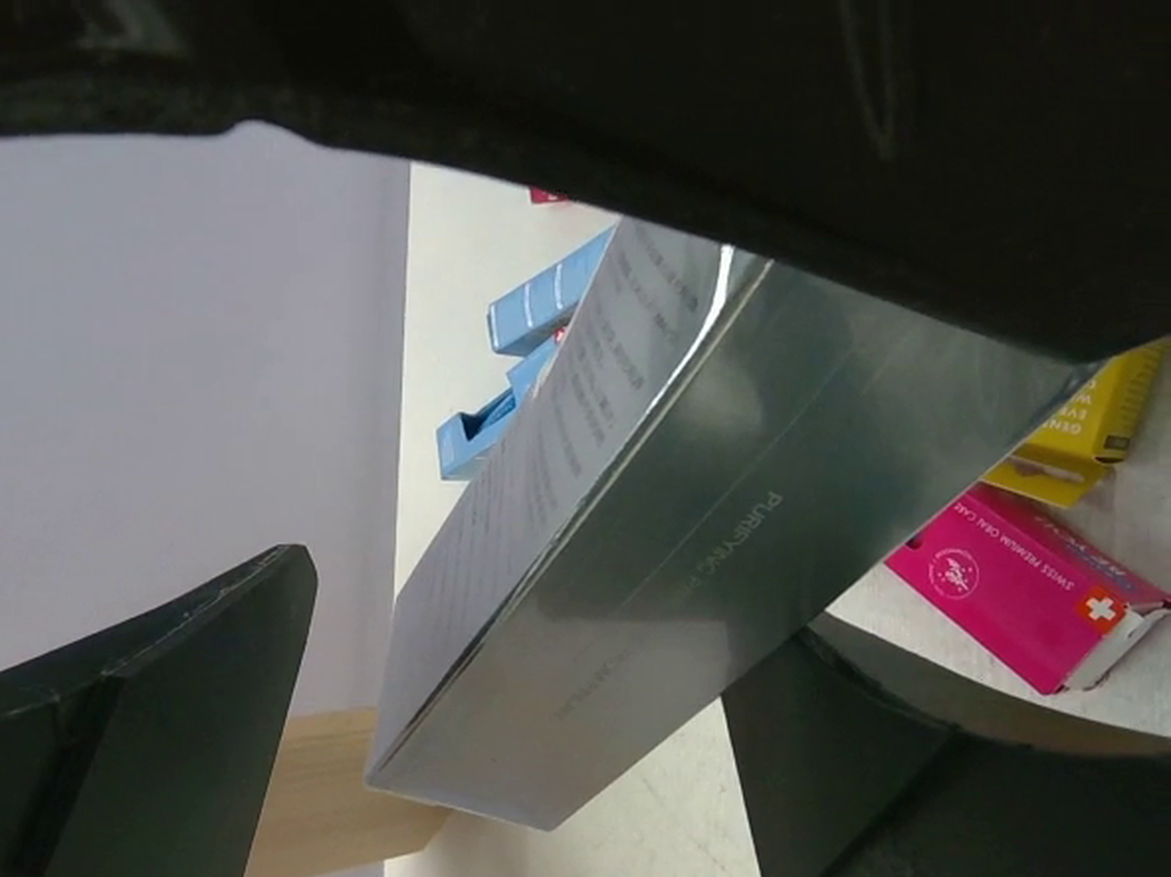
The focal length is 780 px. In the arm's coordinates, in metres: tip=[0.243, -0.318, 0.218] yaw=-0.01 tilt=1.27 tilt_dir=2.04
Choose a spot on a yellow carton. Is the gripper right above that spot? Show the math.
Yellow carton: at (1072, 450)
Spot straight below the gripper: (506, 573)
Gap right in the image ≈ 0.031 m
Gap up in the image ≈ 0.038 m
Image right, in the arm's axes = (cos(yaw), sin(yaw)) = (cos(-0.01), sin(-0.01)) = (1.000, -0.010)
Image up, in the arm's axes = (-sin(yaw), cos(yaw)) = (0.010, 1.000)
Move = gap right × image right + gap up × image up = 0.031 × (1.000, -0.010) + 0.038 × (0.010, 1.000) = (0.031, 0.038) m
New position = tip + move = (0.243, -0.318) + (0.031, 0.038) = (0.274, -0.280) m
Distance to move = √(0.031² + 0.038²) = 0.049 m
Lined up (within 0.02 m)? 0.049 ≥ 0.02, so no
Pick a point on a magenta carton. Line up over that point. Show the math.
Magenta carton: at (1037, 594)
Spot straight below the gripper: (506, 573)
Gap right in the image ≈ 0.020 m
Gap up in the image ≈ -0.004 m
Image right, in the arm's axes = (cos(yaw), sin(yaw)) = (cos(-0.01), sin(-0.01)) = (1.000, -0.010)
Image up, in the arm's axes = (-sin(yaw), cos(yaw)) = (0.010, 1.000)
Move = gap right × image right + gap up × image up = 0.020 × (1.000, -0.010) + (-0.004) × (0.010, 1.000) = (0.020, -0.004) m
New position = tip + move = (0.243, -0.318) + (0.020, -0.004) = (0.263, -0.322) m
Distance to move = √(0.020² + (-0.004)²) = 0.02040 m
Lined up to begin with (within 0.02 m)? 0.02040 ≥ 0.02, so no
